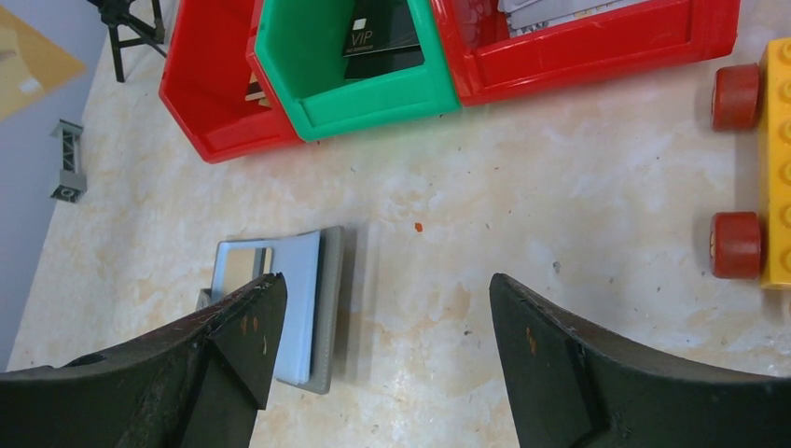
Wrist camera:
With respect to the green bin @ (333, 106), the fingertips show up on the right side of the frame.
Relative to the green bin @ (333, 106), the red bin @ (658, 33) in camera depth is closer.
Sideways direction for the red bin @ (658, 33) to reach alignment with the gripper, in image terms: left.
